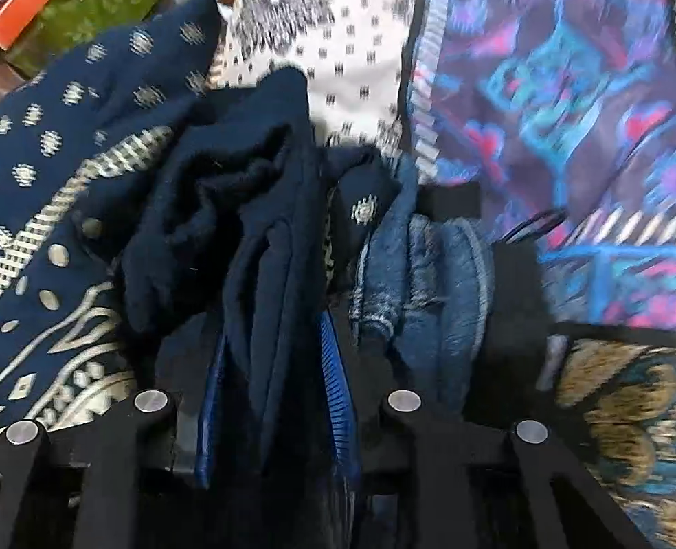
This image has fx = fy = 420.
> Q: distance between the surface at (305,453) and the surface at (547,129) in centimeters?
about 15.9 cm
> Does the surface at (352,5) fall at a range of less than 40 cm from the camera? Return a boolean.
true
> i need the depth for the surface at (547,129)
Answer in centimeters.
about 16.2 cm
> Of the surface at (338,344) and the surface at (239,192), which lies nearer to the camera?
the surface at (338,344)
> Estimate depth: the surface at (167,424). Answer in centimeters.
about 7.0 cm
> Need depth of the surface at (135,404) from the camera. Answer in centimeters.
about 7.2 cm
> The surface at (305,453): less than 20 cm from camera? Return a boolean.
true
